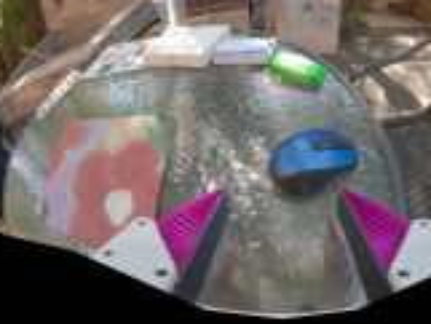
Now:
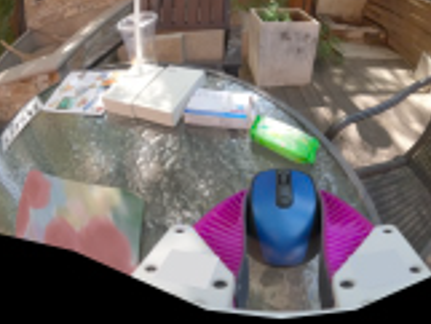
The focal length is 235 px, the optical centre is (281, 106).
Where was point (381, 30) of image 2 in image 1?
[405, 0]
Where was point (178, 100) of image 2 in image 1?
[208, 46]
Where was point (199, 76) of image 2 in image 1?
[225, 29]
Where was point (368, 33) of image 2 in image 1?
[392, 3]
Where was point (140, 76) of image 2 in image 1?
[174, 35]
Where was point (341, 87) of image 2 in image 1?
[368, 54]
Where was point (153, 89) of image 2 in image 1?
[187, 42]
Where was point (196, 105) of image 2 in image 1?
[223, 48]
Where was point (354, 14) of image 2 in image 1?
out of view
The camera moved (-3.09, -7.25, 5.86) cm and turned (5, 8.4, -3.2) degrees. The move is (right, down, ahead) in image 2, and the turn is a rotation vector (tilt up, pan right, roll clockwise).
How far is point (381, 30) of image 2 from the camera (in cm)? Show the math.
Match in image 1: (405, 0)
Lens distortion: too large to triangulate
Depth by eye ≈ 285.0 cm
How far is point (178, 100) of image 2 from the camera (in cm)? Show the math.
Match in image 1: (208, 46)
Lens distortion: too large to triangulate
Depth by eye ≈ 32.5 cm
